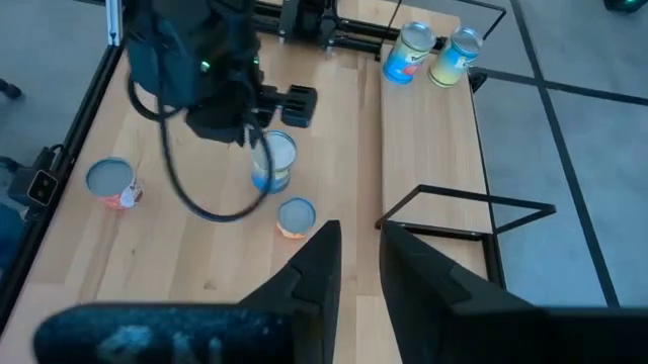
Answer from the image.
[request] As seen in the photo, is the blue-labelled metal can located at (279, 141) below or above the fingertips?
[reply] above
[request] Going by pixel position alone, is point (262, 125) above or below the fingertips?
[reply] above
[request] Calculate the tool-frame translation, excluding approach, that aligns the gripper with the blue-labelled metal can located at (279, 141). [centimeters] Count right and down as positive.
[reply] (-7.6, 6.4)
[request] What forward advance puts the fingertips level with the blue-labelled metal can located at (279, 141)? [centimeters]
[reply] 39.4
